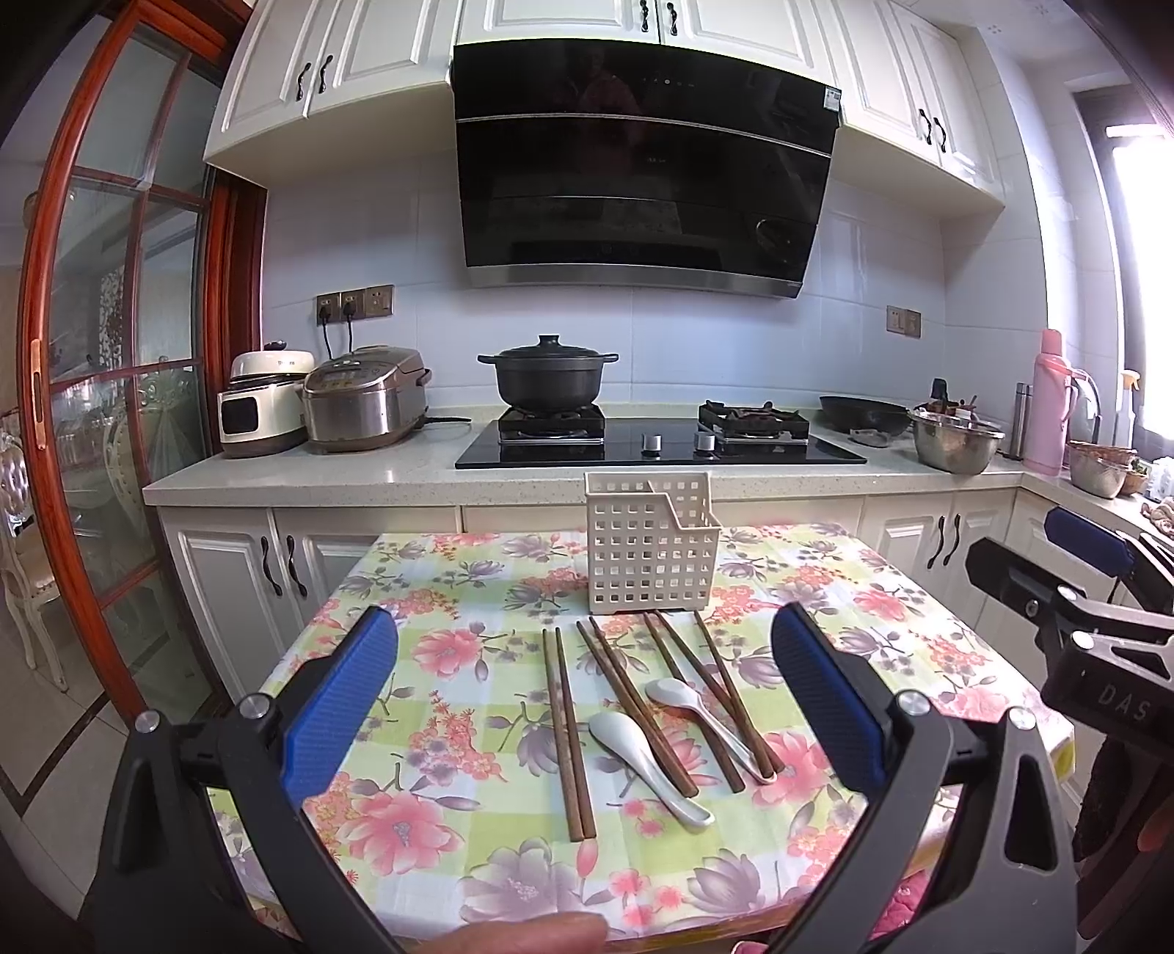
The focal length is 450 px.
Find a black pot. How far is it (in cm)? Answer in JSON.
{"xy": [548, 376], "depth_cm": 85.7}
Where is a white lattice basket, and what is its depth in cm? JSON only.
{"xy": [654, 531], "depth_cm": 46.8}
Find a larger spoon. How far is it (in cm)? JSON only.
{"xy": [613, 730], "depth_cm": 31.6}
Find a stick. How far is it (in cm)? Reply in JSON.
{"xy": [719, 750], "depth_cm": 30.1}
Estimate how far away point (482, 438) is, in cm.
94.7
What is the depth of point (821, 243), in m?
1.129
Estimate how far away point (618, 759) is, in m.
0.302
